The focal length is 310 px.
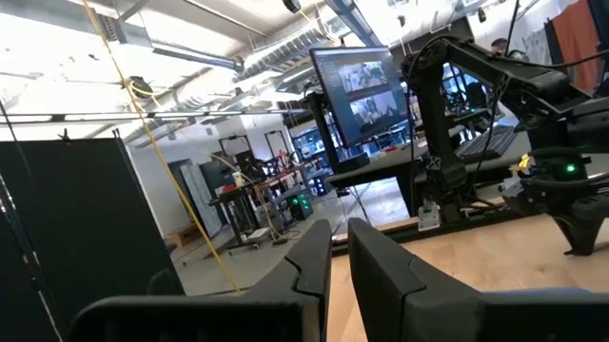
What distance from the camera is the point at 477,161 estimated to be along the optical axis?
0.95 metres

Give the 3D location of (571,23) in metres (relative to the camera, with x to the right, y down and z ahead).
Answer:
(2.905, -1.663, 3.353)

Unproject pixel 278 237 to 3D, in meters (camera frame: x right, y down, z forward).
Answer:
(-0.402, 0.898, 4.356)

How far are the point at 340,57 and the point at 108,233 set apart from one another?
1841mm

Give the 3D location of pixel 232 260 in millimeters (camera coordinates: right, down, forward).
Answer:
(-995, 1160, 4131)

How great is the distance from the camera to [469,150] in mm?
1060

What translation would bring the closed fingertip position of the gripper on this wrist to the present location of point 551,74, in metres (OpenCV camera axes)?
(0.352, -0.167, 0.341)

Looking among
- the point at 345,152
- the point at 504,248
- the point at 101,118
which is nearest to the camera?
the point at 504,248

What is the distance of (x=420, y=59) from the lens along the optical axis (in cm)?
61.5

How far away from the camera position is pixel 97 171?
82.92 inches

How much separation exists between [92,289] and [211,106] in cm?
404.3

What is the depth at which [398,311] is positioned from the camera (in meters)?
0.06

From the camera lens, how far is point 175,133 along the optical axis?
5286mm

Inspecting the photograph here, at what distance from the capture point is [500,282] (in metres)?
0.47

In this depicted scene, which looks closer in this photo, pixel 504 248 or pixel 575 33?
pixel 504 248

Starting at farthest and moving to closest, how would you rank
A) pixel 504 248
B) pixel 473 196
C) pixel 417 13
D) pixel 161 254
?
pixel 417 13, pixel 161 254, pixel 473 196, pixel 504 248

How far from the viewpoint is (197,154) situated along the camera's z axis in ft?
17.43

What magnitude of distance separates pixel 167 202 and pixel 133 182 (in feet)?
10.20

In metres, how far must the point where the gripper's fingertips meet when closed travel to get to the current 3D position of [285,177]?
4.97

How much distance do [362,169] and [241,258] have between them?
3213 millimetres

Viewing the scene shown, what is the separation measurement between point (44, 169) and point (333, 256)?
1.92 m

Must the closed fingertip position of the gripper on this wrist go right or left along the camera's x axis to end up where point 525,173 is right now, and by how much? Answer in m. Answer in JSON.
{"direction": "right", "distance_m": 0.333}

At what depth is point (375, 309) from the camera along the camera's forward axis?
7.7cm

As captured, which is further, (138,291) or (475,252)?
(138,291)

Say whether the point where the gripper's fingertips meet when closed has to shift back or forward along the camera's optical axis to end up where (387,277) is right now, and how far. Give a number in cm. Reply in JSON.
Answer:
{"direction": "back", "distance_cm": 4.2}

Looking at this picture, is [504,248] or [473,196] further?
[473,196]

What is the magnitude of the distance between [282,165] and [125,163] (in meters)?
3.09
